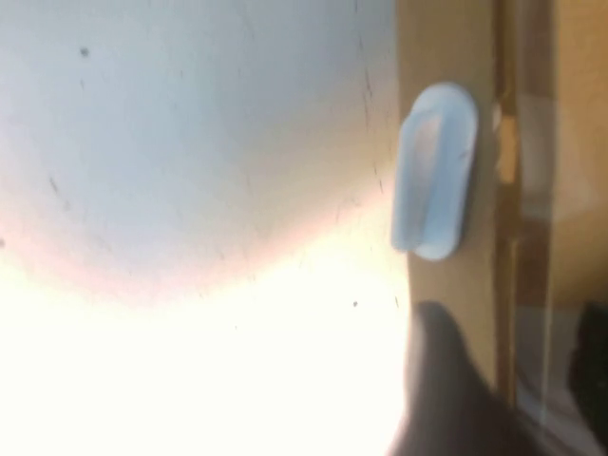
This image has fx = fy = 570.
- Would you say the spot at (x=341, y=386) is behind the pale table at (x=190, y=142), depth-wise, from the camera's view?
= yep
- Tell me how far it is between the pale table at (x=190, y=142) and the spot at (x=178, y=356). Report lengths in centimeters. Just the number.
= 8.9
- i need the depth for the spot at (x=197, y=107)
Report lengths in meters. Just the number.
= 0.235
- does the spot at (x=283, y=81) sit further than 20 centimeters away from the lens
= yep
